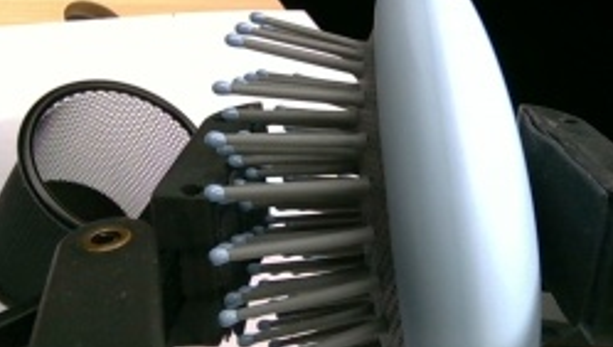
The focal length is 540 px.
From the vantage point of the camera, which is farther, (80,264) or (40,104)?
(40,104)

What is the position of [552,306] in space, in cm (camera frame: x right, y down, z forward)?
(8.2, 4.4, 17.3)

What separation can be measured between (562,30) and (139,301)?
1.074 meters

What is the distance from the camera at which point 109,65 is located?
1.331 ft

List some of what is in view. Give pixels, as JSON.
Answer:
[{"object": "black mesh cup", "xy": [87, 158]}, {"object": "bristles", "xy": [291, 185]}]

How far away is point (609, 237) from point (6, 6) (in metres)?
0.446

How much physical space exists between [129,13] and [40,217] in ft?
0.987

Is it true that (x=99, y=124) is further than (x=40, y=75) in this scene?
No

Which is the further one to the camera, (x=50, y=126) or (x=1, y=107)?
(x=1, y=107)

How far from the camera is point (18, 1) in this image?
0.417 m

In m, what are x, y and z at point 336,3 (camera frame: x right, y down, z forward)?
(0.073, -0.409, 1.266)

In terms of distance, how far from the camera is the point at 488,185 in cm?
6.6

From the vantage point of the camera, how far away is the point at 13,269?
268 millimetres

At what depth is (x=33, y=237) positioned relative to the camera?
244 mm

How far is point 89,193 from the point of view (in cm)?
33.4

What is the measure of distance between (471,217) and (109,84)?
0.788 ft

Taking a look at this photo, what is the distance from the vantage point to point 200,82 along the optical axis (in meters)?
0.453

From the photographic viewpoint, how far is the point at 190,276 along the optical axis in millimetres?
85
